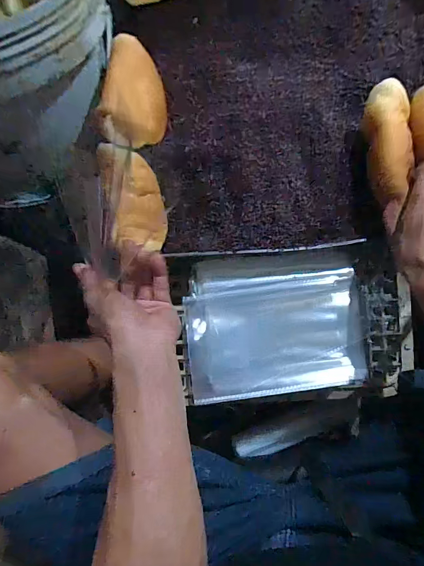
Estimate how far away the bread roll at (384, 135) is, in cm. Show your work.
Endpoints: (383, 79), (393, 201)
Actual size ≈ 14.4 cm
Size in the image = √((393 − 383)² + (201 − 79)²) = 122 px
Focal length ≈ 360 px
Distance from the camera = focal length × actual size ÷ size in the image = 360 × 14.4 ÷ 122 = 42.5 cm
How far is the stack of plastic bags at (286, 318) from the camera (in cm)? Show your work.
Endpoints: (184, 338), (363, 316)
Actual size ≈ 24.6 cm
Size in the image = √((363 − 184)² + (338 − 316)²) = 180 px
Distance from the camera = focal length × actual size ÷ size in the image = 360 × 24.6 ÷ 180 = 49.2 cm
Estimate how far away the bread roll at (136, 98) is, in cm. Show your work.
Endpoints: (133, 36), (133, 147)
Actual size ≈ 13.7 cm
Size in the image = 147 − 36 = 111 px
Distance from the camera = focal length × actual size ÷ size in the image = 360 × 13.7 ÷ 111 = 44.4 cm
